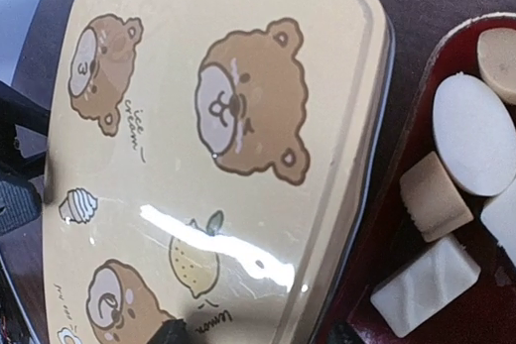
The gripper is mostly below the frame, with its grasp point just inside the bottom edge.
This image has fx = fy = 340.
Q: what's the in-plane offset to the red tray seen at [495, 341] from the tool tip's line
Measure in centimeters.
A: Right 8.6 cm, then down 0.8 cm.
